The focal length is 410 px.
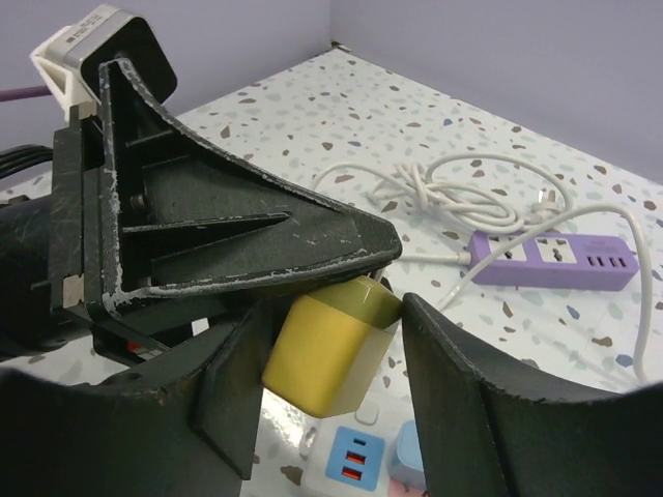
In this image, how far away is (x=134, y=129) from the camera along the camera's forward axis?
141 millimetres

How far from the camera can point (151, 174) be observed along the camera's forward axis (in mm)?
137

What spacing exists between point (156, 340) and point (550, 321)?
14.38 inches

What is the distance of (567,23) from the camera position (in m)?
0.527

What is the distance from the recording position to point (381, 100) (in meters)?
0.646

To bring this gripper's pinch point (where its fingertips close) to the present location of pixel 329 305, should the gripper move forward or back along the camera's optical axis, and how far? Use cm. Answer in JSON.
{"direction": "back", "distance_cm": 2.8}

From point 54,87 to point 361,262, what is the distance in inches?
5.79

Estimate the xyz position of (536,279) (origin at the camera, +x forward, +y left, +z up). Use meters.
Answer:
(0.398, -0.193, -0.024)

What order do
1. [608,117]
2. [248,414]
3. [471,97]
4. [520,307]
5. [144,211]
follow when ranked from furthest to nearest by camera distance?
[471,97] > [608,117] > [520,307] > [144,211] > [248,414]

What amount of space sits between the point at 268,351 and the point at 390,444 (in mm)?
185

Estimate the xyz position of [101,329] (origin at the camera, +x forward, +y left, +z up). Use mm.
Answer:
(118, 70, -22)

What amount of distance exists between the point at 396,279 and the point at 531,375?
33.7 cm

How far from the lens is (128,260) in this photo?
0.362ft

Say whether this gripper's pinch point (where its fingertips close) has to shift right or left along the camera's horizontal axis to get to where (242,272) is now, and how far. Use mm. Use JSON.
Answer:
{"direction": "left", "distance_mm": 27}

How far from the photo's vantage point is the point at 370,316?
12.1 centimetres

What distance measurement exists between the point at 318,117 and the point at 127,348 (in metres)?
0.534

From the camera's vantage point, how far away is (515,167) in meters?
0.541

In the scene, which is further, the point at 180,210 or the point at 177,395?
the point at 180,210

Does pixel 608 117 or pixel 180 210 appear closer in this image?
pixel 180 210

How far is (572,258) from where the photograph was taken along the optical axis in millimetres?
396

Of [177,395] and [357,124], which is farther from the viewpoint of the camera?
[357,124]

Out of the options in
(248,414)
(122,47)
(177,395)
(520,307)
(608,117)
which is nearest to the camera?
(177,395)

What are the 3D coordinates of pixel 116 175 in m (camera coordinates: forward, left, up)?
(0.119, 0.066, 0.023)

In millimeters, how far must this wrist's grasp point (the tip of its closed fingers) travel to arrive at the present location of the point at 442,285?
279

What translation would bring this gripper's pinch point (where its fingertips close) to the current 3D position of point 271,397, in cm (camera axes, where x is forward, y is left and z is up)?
(17.8, 5.3, -9.7)

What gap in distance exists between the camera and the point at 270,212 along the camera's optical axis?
12.8 centimetres

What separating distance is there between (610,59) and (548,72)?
3.06 inches
